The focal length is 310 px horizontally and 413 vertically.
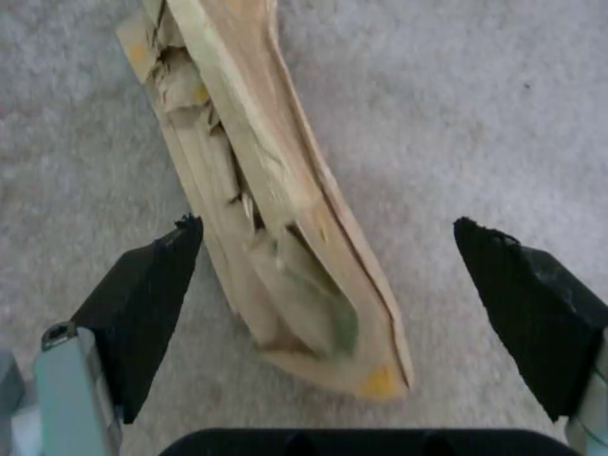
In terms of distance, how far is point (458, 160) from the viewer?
0.17 m

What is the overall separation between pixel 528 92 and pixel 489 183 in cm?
5.3

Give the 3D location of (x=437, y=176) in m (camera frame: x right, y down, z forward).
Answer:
(0.072, -0.021, 0.168)

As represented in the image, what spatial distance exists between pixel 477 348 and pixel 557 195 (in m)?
0.09

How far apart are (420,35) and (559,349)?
140 mm

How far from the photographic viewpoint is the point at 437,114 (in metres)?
0.17

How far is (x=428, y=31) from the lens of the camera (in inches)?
6.72

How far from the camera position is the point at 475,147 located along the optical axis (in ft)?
0.56

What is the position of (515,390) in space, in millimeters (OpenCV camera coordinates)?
(116, 67, 168)

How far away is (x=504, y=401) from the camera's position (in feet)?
0.54

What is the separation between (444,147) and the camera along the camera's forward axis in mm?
169

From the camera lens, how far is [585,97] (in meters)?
0.19

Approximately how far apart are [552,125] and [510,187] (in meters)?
0.04

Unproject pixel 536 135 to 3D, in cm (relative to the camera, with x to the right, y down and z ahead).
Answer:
(13.8, -4.1, 18.2)

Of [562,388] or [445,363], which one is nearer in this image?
[562,388]

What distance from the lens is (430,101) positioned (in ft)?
0.56

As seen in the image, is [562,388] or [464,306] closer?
[562,388]

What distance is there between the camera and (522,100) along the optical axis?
0.595ft

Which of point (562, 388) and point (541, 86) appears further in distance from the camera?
point (541, 86)

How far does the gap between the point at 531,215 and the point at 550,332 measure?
122 mm
